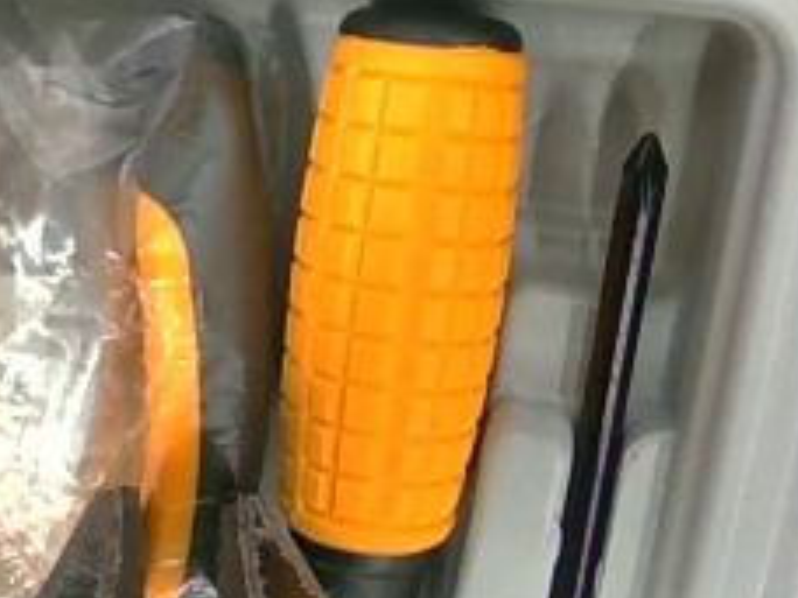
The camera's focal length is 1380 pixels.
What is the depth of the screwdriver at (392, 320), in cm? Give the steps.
Actual span ≈ 2.1 cm
Edges: (290, 306), (495, 335)
Span in the image = sqrt((495 - 290)^2 + (335 - 306)^2) = 207 px
Distance = focal length * actual span / span in the image = 1380 * 2.1 / 207 = 14.0 cm
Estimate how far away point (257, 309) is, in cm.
14.3
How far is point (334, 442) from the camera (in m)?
0.140
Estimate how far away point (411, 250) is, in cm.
13.3
